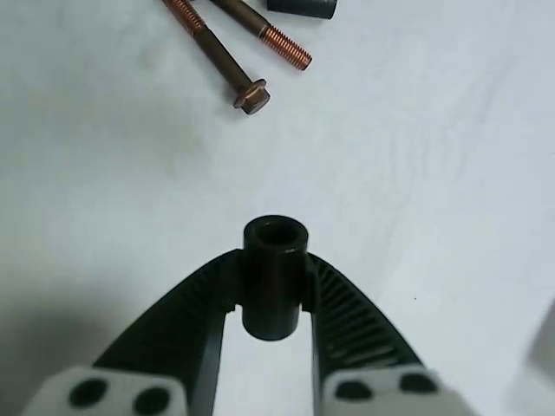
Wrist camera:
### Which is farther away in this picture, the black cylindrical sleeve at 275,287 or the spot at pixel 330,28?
The spot at pixel 330,28

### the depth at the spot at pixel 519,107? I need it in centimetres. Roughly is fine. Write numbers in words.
Twenty-three centimetres

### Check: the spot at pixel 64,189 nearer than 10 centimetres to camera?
No

